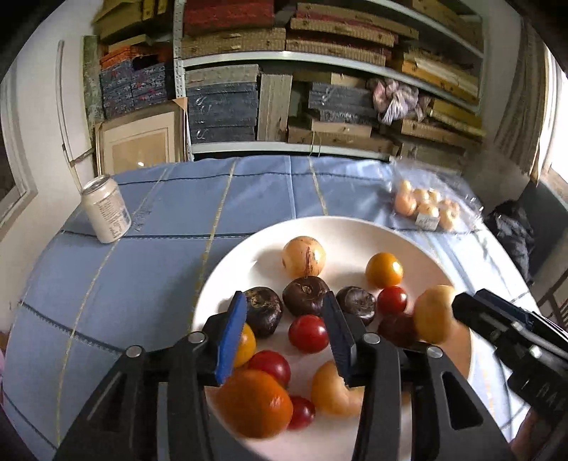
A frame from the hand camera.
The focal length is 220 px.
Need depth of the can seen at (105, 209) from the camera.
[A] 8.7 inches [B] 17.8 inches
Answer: [A] 8.7 inches
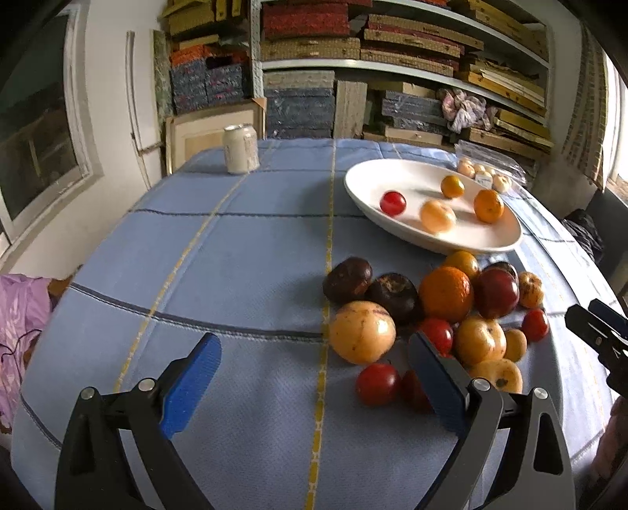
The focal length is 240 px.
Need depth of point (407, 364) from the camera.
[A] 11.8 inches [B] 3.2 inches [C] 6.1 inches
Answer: [C] 6.1 inches
